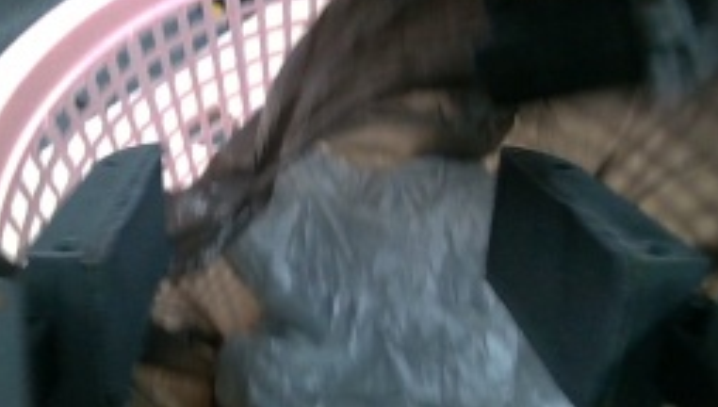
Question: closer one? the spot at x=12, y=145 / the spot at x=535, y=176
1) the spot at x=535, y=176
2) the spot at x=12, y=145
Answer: 1)

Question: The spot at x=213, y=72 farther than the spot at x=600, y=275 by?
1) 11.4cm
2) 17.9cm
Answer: 2)

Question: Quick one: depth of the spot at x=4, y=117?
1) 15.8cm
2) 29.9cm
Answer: 1)

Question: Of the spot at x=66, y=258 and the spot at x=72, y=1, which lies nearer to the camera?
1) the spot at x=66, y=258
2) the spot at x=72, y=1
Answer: 1)

